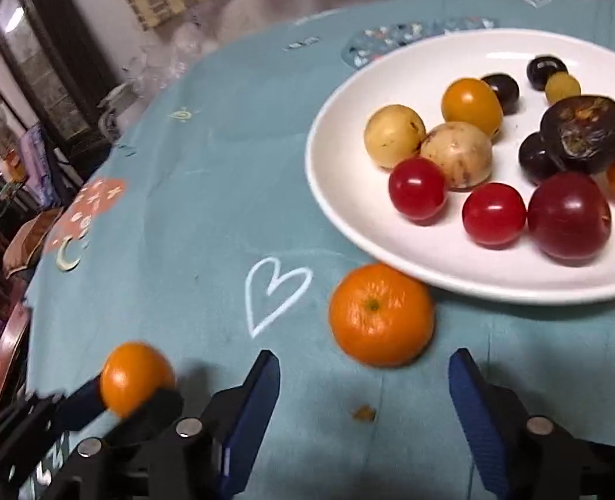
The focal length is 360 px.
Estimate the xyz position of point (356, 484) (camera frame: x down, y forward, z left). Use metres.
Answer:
(0.096, 0.124, -0.017)

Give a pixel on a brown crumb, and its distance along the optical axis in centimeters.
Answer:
(365, 412), 14.1 centimeters

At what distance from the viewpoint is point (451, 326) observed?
0.147 metres

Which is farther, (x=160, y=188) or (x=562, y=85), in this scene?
(x=160, y=188)

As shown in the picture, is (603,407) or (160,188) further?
(160,188)

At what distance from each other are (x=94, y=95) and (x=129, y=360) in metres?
1.508

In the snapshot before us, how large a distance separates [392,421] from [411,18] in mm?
422

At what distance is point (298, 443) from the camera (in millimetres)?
145

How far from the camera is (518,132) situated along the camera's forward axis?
194 millimetres

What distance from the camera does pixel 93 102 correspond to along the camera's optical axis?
1.206 m

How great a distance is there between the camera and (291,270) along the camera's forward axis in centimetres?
20.6

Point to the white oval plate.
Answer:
(515, 282)

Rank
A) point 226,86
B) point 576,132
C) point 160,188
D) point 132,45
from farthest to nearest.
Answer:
point 132,45 → point 226,86 → point 160,188 → point 576,132

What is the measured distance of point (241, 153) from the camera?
309 millimetres

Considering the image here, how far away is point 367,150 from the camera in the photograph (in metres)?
0.210

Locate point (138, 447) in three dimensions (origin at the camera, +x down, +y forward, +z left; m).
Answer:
(0.050, 0.076, 0.047)

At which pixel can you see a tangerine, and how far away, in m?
[381,314], 0.134 m

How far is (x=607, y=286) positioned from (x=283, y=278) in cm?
16.3

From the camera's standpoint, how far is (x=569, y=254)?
0.121m

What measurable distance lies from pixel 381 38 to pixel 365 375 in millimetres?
346
